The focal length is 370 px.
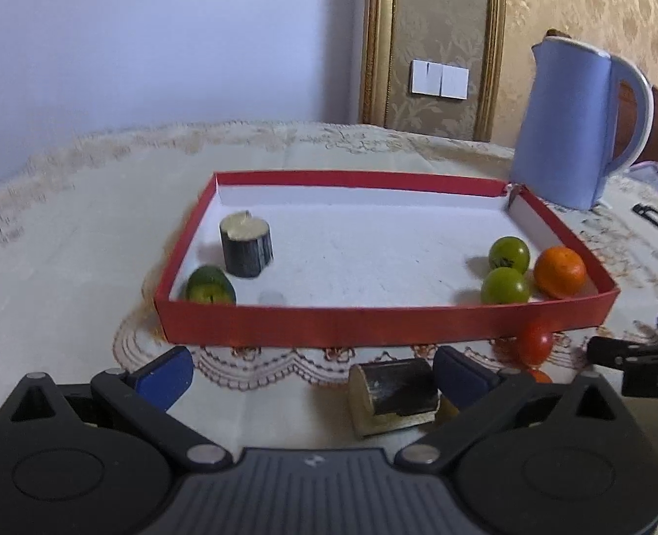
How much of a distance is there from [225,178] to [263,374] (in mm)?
204

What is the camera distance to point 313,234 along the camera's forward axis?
29.6 cm

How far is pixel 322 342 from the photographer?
0.640ft

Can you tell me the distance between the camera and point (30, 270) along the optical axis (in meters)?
0.23

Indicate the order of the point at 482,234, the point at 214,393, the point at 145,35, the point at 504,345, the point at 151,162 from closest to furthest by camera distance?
1. the point at 214,393
2. the point at 504,345
3. the point at 482,234
4. the point at 151,162
5. the point at 145,35

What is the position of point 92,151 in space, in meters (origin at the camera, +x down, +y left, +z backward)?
(-0.192, 0.390, -0.493)

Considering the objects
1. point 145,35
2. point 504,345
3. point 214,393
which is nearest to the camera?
point 214,393

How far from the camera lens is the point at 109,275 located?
23.9 centimetres

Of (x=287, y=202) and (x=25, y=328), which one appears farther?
(x=287, y=202)

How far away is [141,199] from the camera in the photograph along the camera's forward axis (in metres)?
0.35

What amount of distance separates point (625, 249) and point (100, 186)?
2.099 feet

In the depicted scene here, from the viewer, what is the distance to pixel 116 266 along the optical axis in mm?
248

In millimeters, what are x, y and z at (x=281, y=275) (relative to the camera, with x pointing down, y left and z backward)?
(5, 32, -249)

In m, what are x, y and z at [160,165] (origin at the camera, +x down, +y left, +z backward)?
(-0.134, 0.220, -0.432)

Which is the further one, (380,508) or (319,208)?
(319,208)

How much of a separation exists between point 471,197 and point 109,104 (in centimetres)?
89.9

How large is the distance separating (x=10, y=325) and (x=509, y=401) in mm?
284

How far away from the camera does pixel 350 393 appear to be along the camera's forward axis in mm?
163

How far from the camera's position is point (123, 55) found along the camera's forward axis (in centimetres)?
70.6

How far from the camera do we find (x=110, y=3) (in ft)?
2.03

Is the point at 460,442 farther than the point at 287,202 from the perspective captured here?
No

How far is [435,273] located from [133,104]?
0.89 m

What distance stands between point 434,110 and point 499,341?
829mm
